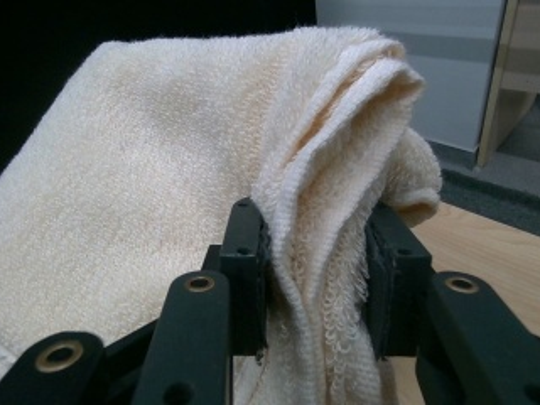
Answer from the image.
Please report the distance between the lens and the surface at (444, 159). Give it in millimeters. 1465 millimeters
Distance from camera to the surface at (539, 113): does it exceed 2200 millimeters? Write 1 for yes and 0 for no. 0
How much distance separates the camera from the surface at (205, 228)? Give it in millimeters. 119 millimeters
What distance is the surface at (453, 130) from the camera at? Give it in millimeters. 1378 millimeters
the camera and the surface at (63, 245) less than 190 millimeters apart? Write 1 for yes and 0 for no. 1
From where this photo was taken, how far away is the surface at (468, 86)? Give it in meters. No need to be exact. 1.25 meters
